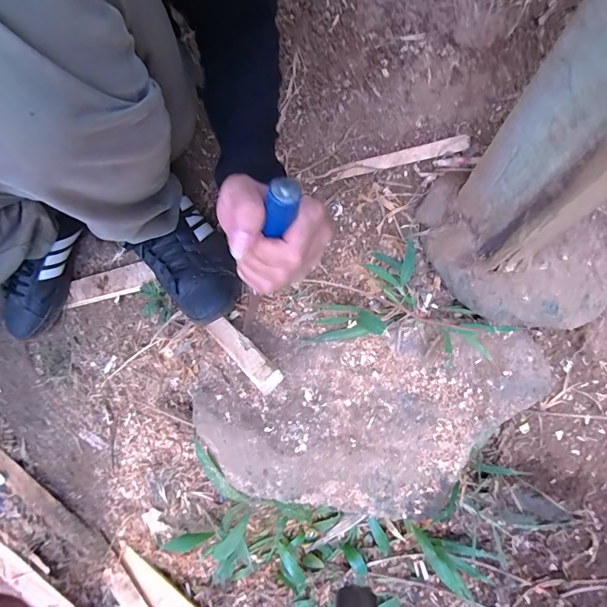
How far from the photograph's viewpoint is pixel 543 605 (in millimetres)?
541

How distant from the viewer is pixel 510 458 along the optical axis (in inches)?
20.04

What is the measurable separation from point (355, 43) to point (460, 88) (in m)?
0.167

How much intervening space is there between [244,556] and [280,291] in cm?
45.2

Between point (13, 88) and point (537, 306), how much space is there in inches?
17.99

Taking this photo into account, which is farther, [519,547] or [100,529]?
[100,529]

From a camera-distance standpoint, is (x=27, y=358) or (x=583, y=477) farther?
(x=27, y=358)

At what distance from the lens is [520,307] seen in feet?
1.357

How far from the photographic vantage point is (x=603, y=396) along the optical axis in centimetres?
49.8

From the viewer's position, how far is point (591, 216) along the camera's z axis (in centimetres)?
40.8

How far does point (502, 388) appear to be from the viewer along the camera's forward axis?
43.3 centimetres

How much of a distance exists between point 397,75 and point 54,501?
869mm

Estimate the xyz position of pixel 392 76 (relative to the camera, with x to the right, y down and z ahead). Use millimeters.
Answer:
(122, -313, 514)

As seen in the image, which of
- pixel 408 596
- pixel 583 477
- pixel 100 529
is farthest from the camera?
pixel 100 529

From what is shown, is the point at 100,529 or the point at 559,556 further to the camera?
the point at 100,529

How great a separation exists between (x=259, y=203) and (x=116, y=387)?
1.621 ft

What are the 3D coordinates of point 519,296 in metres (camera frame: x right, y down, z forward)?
(0.237, -0.007, 0.407)

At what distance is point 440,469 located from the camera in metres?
0.427

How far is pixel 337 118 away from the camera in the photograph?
1.758ft

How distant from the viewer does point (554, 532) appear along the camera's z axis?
531 millimetres

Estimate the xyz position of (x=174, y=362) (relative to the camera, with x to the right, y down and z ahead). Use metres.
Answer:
(-0.194, 0.088, 0.560)

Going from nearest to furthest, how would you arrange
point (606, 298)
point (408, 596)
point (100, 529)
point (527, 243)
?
point (527, 243) → point (606, 298) → point (408, 596) → point (100, 529)

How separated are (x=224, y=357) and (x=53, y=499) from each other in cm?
44.9
